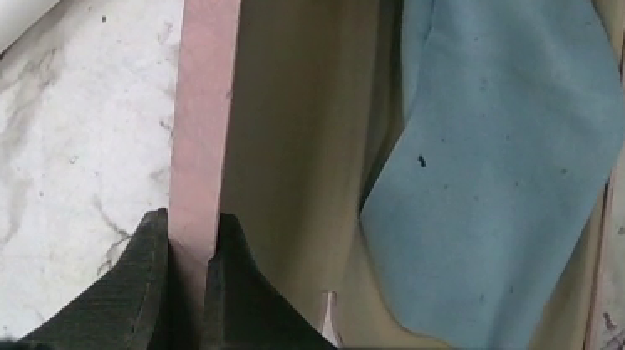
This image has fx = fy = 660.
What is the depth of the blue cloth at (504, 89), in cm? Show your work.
Physical size: about 4.9 cm
Edges: (403, 76), (624, 106)
Size in pixels = sqrt((624 - 403)^2 + (106 - 76)^2) = 223 px
Distance = focal length * physical size / size in pixels = 660 * 4.9 / 223 = 14.5 cm
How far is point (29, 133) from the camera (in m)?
0.242
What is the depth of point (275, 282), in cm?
14.6
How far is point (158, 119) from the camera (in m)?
0.217
